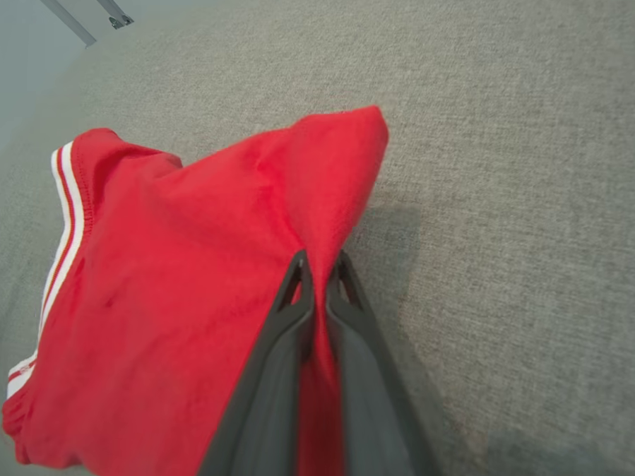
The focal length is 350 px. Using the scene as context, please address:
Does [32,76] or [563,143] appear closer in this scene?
[563,143]

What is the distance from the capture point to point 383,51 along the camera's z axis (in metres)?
0.204

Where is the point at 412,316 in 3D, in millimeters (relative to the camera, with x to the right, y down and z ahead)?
(35, 29, 132)

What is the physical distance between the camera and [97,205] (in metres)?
0.188

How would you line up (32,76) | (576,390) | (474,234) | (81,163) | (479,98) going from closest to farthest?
(576,390) < (474,234) < (479,98) < (81,163) < (32,76)

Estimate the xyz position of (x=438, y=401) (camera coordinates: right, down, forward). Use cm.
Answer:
(4.0, 5.4, 11.7)

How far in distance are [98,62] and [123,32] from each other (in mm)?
64

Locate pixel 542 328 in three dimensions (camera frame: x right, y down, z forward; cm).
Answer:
(7.3, 2.9, 11.4)

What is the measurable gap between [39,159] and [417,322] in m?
0.418

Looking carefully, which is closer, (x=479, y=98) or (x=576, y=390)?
(x=576, y=390)

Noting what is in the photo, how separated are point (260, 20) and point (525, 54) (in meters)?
0.219

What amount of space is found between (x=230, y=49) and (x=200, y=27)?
0.088 meters

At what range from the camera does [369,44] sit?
0.696 feet

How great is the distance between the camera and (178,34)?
354 millimetres

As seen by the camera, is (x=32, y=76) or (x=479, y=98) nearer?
(x=479, y=98)

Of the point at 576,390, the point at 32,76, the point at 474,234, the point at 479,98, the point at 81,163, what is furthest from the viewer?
the point at 32,76

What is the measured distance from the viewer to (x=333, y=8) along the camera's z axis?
0.840 ft

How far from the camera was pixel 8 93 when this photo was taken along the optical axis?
28.72 inches

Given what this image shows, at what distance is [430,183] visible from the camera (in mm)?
151

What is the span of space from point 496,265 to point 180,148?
0.210 meters

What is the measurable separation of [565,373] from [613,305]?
26 mm

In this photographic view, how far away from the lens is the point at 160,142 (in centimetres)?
25.7

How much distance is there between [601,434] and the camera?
9.9 cm
